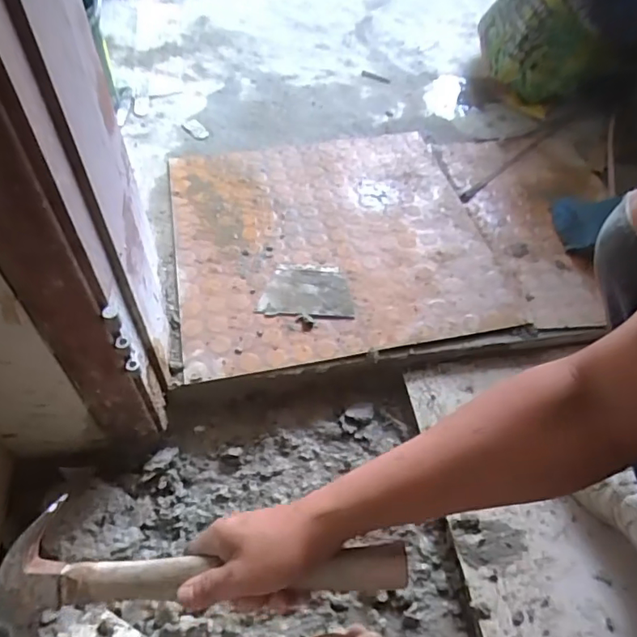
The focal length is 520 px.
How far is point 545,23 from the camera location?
0.988 metres

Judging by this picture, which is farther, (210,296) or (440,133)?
(440,133)

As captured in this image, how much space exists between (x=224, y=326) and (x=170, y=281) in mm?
128

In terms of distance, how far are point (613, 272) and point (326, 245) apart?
479 millimetres

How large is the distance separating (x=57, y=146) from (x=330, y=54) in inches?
39.94

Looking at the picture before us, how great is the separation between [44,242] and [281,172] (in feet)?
2.053

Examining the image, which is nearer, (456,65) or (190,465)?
(190,465)

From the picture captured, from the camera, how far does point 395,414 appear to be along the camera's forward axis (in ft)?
2.374

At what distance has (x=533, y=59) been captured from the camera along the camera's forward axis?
1.037 m

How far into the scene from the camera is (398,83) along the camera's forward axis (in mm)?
1182

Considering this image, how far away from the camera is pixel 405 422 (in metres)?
0.724

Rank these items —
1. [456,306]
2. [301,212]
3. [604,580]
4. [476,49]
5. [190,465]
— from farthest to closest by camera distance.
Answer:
[476,49] → [301,212] → [456,306] → [190,465] → [604,580]

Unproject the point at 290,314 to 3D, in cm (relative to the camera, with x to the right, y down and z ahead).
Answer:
(-4.0, -0.6, 75.5)

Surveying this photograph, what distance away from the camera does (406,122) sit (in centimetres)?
107.3

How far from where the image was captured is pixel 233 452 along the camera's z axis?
69.4 centimetres

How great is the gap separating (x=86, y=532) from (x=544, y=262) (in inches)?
29.18

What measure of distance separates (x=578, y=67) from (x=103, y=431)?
1.044 metres

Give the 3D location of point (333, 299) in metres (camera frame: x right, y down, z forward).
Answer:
(0.021, -0.028, 0.770)

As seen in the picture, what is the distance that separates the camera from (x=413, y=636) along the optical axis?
0.581 m

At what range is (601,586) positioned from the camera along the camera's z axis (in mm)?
582

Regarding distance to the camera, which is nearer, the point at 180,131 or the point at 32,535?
the point at 32,535

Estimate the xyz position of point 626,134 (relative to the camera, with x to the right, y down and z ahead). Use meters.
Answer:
(0.589, -0.353, 1.002)

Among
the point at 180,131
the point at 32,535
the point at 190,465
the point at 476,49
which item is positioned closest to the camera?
the point at 32,535
